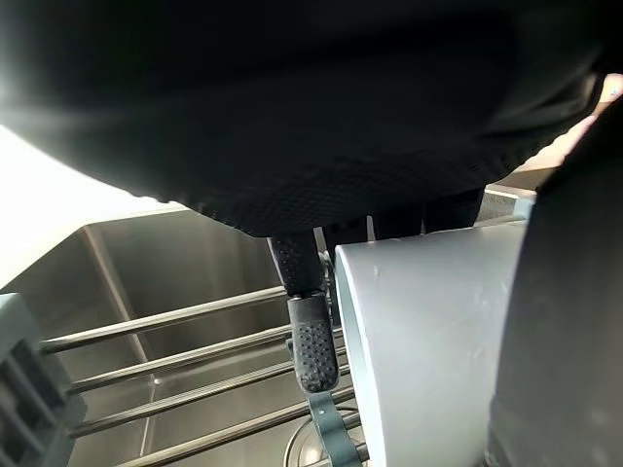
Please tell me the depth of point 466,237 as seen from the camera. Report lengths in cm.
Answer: Approx. 8.9 cm.
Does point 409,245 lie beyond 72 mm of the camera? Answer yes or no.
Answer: Yes.
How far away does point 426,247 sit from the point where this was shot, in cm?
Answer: Approx. 8.9 cm.
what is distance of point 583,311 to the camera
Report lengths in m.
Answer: Approx. 0.050 m.
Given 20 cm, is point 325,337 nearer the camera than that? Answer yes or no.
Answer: Yes.
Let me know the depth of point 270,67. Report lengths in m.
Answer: Approx. 0.045 m.
